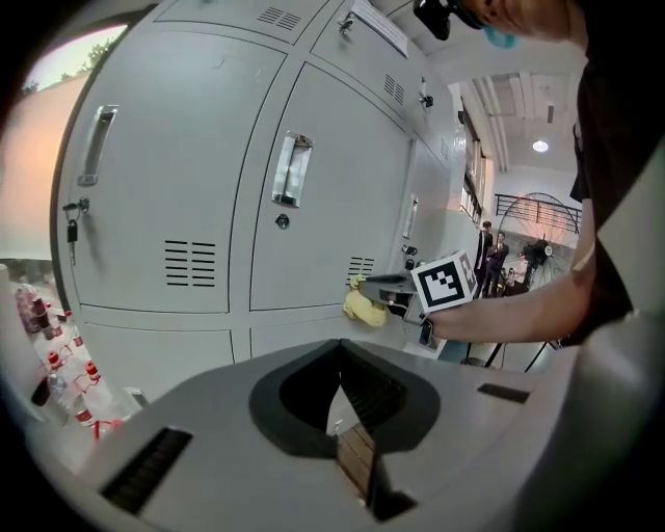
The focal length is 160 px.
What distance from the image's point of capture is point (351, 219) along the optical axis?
27.9 centimetres

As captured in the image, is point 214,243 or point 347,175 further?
point 347,175

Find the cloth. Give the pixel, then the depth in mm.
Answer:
[363, 304], 292 mm

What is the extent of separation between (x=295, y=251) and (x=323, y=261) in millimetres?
54

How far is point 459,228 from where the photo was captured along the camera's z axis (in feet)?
1.694

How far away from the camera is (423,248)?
1.450ft

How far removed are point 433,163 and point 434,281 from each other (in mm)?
416

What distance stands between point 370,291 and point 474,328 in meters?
0.181

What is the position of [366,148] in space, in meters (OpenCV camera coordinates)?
(0.060, -0.222, 0.252)

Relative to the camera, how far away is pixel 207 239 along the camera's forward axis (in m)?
0.166

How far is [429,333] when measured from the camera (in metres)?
0.232

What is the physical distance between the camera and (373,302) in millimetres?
286

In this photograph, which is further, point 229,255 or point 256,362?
point 229,255

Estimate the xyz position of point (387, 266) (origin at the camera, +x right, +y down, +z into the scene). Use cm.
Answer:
(12.8, 0.1, 37.1)

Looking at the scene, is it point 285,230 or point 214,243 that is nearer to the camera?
point 214,243

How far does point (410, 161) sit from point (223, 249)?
434mm

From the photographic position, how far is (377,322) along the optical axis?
291 millimetres

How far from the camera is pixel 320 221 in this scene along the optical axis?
9.73 inches
